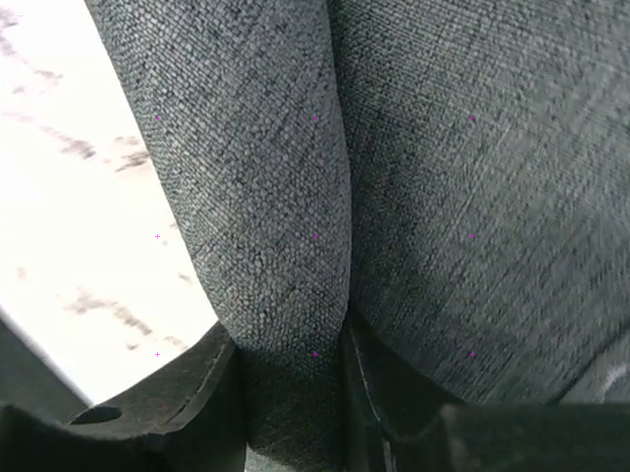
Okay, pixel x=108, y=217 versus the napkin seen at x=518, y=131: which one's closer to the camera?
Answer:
the napkin seen at x=518, y=131
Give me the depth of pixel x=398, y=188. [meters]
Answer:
approx. 0.125 meters
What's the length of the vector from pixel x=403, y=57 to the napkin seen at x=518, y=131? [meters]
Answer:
approx. 0.028 meters
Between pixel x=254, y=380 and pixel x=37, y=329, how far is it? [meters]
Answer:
approx. 0.249 meters
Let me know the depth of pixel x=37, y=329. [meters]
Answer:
approx. 0.311 meters
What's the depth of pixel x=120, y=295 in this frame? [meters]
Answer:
approx. 0.231 meters
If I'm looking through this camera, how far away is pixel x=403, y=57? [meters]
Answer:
approx. 0.111 meters
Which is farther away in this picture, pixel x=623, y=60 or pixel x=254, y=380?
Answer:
pixel x=254, y=380
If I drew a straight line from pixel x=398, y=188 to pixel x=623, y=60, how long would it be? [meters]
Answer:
approx. 0.052 meters
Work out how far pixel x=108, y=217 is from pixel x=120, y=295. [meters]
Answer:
approx. 0.038 meters
